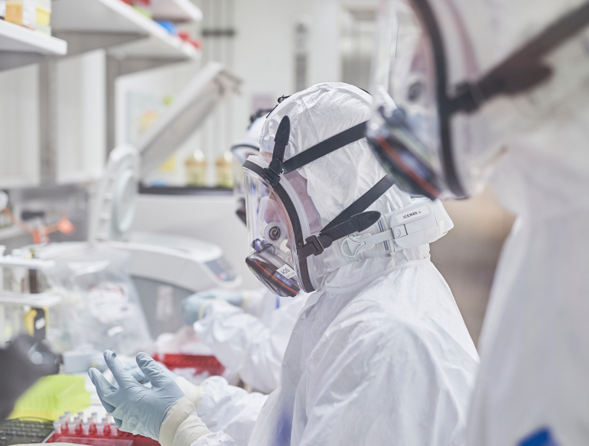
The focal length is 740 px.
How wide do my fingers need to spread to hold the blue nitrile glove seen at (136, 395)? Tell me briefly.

Just about 102 mm.

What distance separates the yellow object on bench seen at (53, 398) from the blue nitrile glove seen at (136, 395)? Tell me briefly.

About 187 mm.

